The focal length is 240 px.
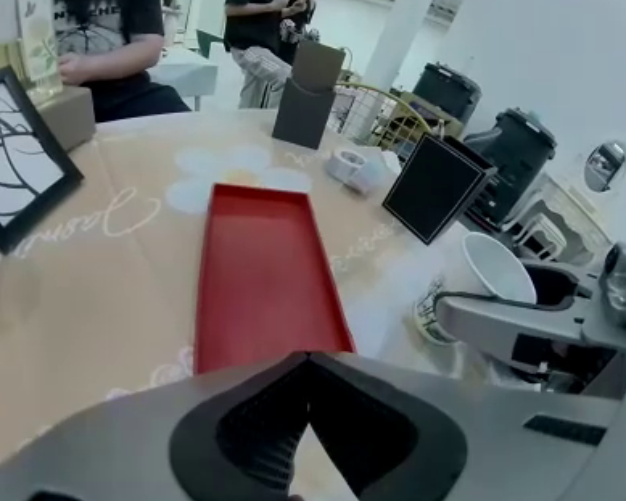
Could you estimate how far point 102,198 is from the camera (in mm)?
185

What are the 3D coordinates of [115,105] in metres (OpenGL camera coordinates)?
(-0.522, 0.377, -0.465)

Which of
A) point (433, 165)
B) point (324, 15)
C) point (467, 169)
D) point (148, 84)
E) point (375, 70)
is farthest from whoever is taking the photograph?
point (324, 15)

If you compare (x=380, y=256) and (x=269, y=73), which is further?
(x=269, y=73)

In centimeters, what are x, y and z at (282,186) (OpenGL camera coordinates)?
(-3.7, 7.8, -28.5)

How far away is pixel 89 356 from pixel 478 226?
2.536 metres

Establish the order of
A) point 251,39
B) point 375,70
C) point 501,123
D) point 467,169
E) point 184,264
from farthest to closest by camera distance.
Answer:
point 375,70
point 501,123
point 251,39
point 467,169
point 184,264

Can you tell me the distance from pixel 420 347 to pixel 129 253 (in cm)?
25.2

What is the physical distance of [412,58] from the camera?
3.079 meters

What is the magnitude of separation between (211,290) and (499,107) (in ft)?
10.000

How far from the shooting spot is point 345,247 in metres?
0.248

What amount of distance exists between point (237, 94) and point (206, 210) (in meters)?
3.014

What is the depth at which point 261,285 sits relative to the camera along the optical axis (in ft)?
0.601

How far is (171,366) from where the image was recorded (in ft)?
0.420

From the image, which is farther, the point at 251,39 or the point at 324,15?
the point at 324,15

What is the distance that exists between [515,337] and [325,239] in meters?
0.180

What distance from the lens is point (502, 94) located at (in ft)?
6.051

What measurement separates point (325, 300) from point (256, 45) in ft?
5.415

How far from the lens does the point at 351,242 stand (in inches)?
10.11

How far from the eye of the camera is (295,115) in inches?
13.61

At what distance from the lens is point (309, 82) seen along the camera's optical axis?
340 mm

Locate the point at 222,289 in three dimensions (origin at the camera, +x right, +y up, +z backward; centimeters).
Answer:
(-6.6, -2.9, -17.1)

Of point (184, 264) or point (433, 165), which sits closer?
point (184, 264)
